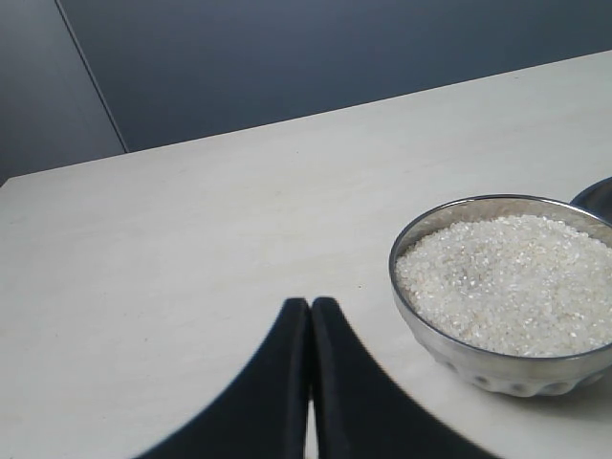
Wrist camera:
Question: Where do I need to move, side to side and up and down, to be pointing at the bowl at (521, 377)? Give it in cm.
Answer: right by 10.2, then down by 8.4

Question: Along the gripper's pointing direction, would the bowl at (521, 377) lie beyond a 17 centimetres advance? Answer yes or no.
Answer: No.

